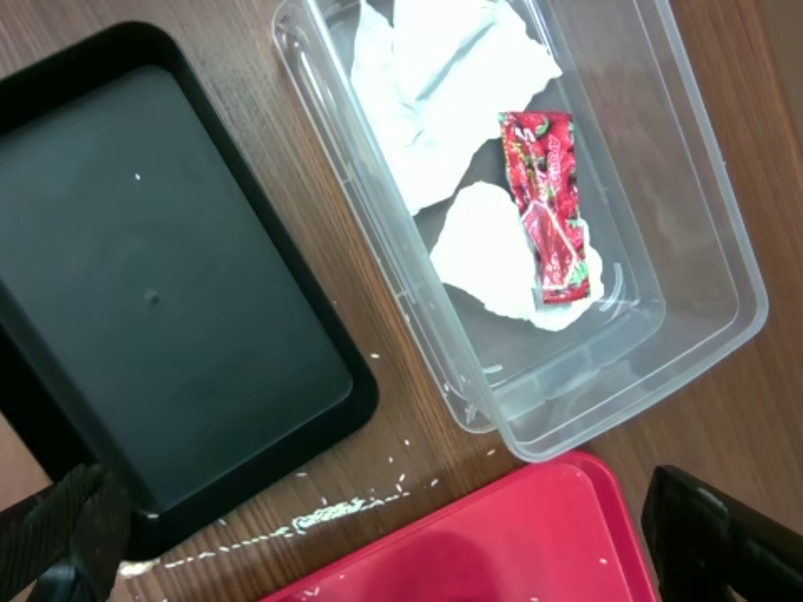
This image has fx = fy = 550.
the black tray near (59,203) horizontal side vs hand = Left.
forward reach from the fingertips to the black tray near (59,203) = 25.0 cm.
